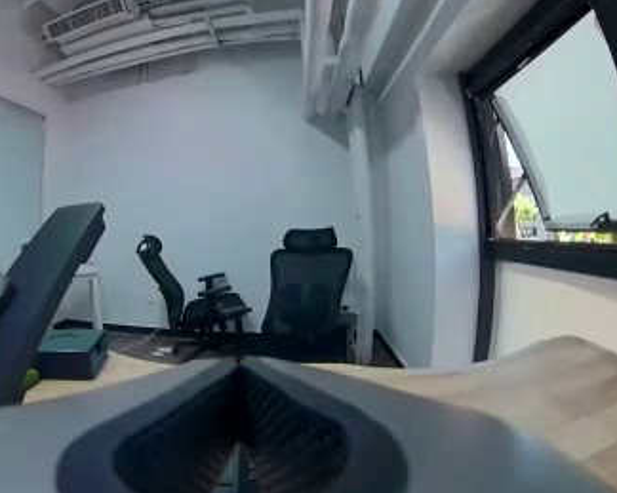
Give the depth of the spot at pixel <298, 69> relative to the camera.
(A) 4.1 metres
(B) 1.2 metres
(C) 2.2 metres
(D) 7.4 metres
C
Work out how far the spot at pixel <162, 236> is from the camera's viewpoint.
(A) 2.3 metres
(B) 1.2 metres
(C) 0.6 metres
A
What's the z-distance of the spot at pixel <475, 88> from the camera?
(A) 0.4 metres
(B) 0.2 metres
(C) 1.2 metres
(D) 0.7 metres
C
From where this photo was taken, how far away is the spot at pixel <397, 370>? Roughly is fine.
0.6 metres
what depth is the spot at pixel <389, 265> at
(A) 1.2 metres
(B) 2.1 metres
B
From the camera, how far is the spot at pixel <246, 256>?
(A) 2.3 metres
(B) 1.2 metres
A
